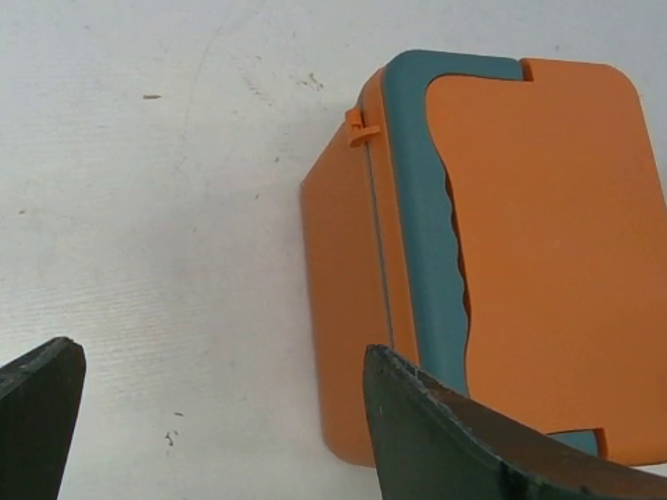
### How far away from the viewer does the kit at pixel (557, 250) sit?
The camera is 307 millimeters from the kit at pixel (557, 250).

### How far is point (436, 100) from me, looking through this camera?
I'd say 309 millimeters.

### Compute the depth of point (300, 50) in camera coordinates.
480 millimeters or so.

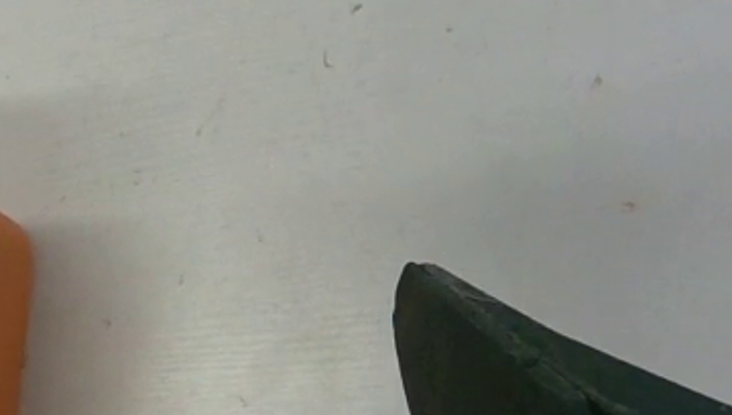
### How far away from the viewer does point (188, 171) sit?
The camera is 392 millimeters from point (188, 171).

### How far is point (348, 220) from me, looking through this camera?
I'd say 378 millimeters.

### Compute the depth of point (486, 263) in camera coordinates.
369 millimeters or so.

